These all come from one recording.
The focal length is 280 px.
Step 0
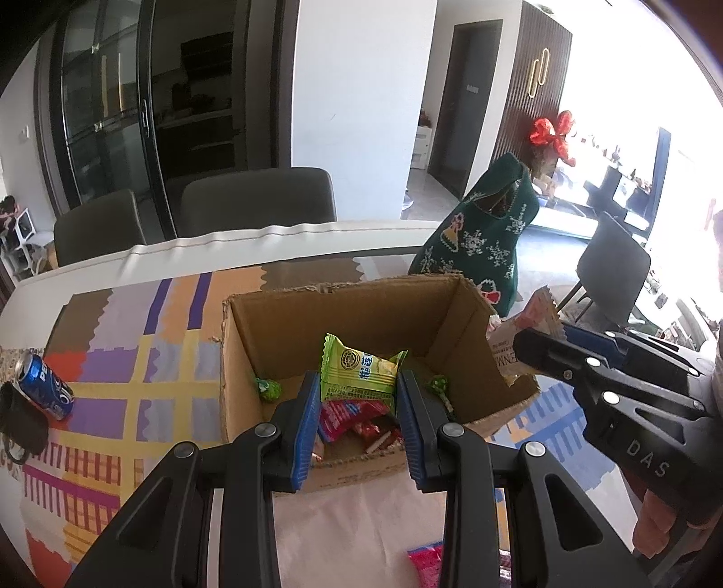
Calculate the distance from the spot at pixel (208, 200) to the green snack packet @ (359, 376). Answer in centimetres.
around 60.3 centimetres

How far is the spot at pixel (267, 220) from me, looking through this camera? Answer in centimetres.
around 58.8 centimetres

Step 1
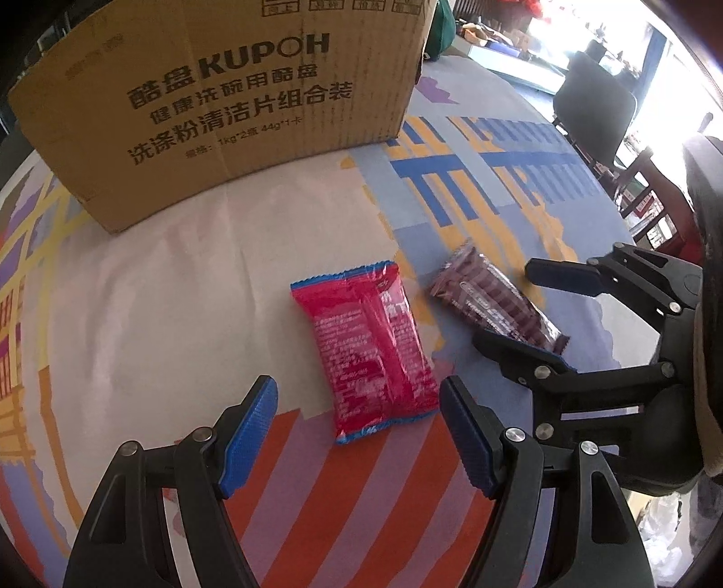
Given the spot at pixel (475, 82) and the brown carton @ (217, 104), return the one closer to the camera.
the brown carton @ (217, 104)

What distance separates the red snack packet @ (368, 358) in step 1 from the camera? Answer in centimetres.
around 11.9 centimetres

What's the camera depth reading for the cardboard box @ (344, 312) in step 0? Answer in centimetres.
around 26.0 centimetres

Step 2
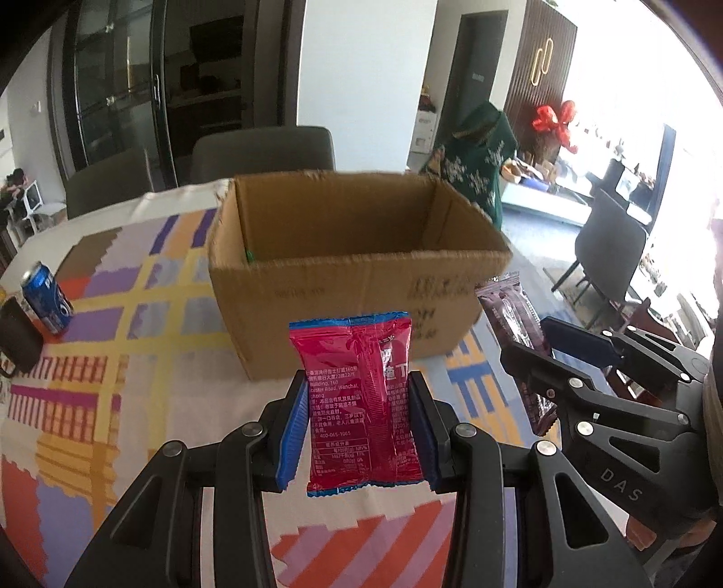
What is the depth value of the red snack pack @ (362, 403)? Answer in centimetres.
around 11.0 centimetres

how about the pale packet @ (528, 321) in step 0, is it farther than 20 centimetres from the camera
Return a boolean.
false

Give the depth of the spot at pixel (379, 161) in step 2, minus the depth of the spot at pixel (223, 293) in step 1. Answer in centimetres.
120.8 centimetres

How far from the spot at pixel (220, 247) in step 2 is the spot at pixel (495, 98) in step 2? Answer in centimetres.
around 277.5 centimetres

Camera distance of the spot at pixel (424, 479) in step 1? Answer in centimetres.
around 11.8 centimetres

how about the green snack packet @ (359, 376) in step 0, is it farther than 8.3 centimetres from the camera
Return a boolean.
true

